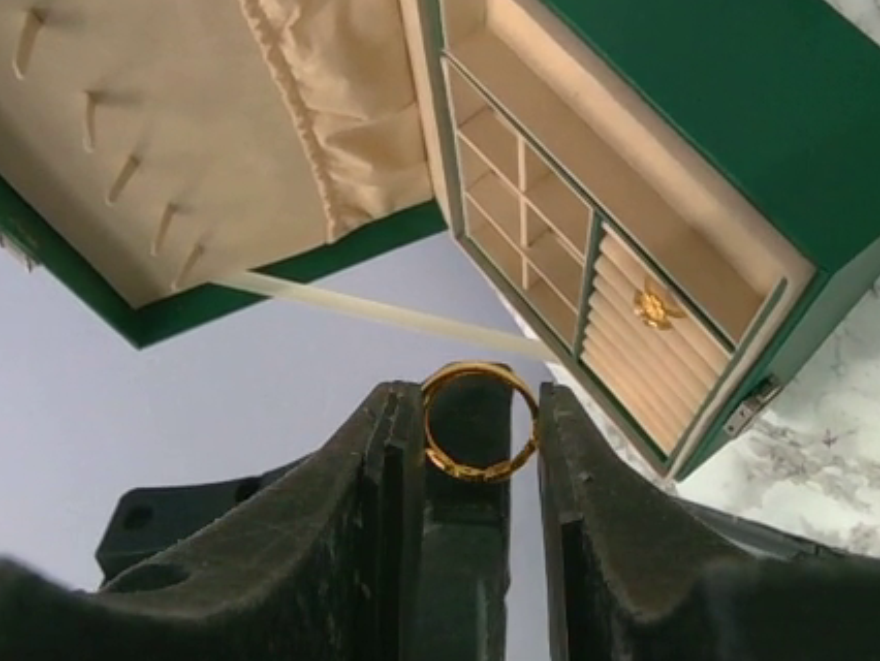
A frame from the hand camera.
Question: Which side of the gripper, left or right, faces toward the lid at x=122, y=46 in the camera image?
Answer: Left.

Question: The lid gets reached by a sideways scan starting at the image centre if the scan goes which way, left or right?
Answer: Left.

